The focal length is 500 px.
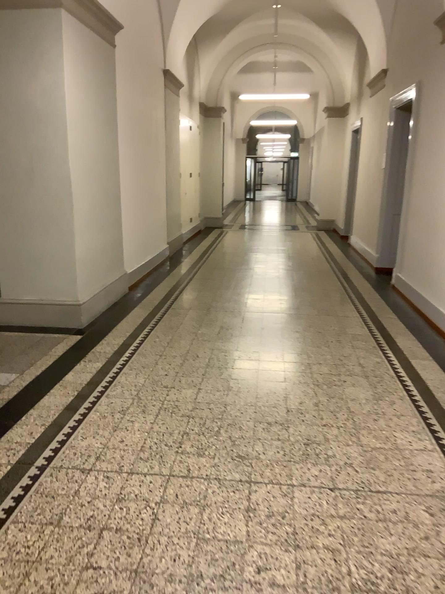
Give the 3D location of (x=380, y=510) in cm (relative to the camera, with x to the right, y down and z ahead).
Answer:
(71, 98, 222)

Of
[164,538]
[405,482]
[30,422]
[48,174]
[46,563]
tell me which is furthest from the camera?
[48,174]

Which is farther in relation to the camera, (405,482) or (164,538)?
(405,482)

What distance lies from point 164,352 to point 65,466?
166 cm

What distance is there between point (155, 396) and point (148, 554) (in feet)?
4.61

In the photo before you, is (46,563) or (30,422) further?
(30,422)

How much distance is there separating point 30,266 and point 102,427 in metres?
2.29

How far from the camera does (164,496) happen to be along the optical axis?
229cm

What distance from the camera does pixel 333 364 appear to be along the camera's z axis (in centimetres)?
392

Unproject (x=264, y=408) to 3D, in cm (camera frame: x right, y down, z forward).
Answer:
(27, 75, 317)

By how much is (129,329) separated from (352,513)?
9.64 feet

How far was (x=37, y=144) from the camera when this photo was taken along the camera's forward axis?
4363 millimetres

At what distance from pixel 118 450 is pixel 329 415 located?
1301 millimetres

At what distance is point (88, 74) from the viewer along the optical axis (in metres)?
4.70

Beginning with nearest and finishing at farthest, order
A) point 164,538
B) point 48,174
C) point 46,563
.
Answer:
point 46,563 < point 164,538 < point 48,174

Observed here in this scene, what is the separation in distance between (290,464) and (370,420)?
75 cm

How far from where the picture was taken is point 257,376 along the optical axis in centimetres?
368

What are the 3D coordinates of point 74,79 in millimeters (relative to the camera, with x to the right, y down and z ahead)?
(-1331, -1907, 4477)

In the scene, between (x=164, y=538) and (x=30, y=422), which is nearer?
(x=164, y=538)

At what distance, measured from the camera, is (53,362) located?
3.91 m

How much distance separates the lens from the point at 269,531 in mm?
2082

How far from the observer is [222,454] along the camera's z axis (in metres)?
2.63

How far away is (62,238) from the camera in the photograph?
4.54 m
